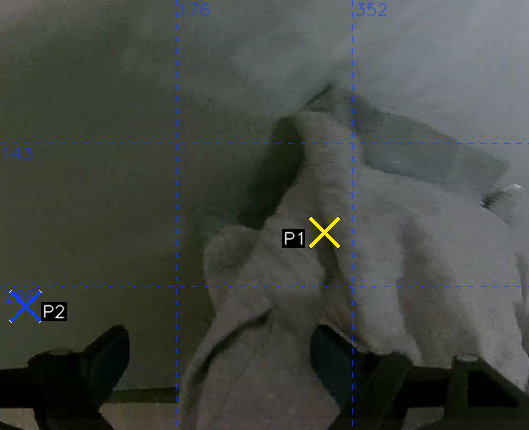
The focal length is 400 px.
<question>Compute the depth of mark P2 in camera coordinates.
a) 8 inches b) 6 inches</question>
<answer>a)</answer>
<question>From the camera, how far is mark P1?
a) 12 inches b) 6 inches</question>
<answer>b)</answer>
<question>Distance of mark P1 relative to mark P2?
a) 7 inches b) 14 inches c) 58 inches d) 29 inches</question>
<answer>a)</answer>
